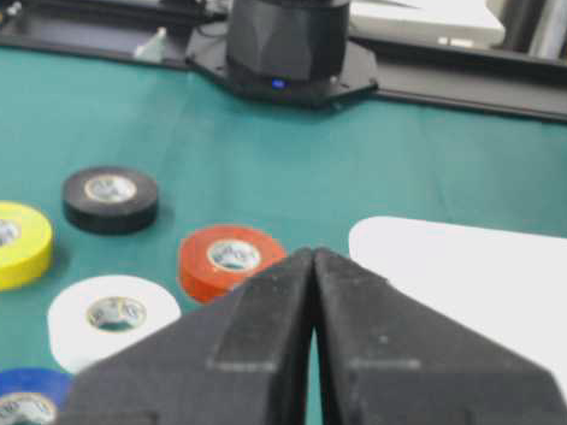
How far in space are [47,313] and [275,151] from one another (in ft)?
0.953

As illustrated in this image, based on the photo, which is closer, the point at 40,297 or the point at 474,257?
the point at 40,297

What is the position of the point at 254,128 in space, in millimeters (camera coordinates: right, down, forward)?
(-27, -80, 751)

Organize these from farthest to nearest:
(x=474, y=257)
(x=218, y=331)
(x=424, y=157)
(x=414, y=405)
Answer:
(x=424, y=157) → (x=474, y=257) → (x=218, y=331) → (x=414, y=405)

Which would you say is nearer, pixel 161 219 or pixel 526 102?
pixel 161 219

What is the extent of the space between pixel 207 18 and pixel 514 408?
0.914 meters

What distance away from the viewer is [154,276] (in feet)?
1.765

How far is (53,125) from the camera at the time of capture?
69.7 cm

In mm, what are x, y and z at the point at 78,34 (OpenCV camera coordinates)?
(-228, -199, 890)

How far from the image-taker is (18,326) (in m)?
0.478

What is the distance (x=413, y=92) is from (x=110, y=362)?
0.813m

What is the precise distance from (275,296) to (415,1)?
1.287 m

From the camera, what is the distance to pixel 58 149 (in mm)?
664

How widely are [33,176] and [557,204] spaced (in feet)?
1.494

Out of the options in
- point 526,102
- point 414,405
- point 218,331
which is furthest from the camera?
point 526,102

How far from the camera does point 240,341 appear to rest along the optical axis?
0.093m

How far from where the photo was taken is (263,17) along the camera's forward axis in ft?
2.562

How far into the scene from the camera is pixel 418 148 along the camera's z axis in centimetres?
76.3

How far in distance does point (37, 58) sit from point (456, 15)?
0.749 meters

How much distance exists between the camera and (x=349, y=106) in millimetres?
824

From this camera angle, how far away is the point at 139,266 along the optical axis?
545 millimetres

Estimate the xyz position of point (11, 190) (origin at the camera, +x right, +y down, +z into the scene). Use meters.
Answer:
(-0.207, -0.016, 0.603)

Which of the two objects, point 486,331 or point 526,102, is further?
point 526,102
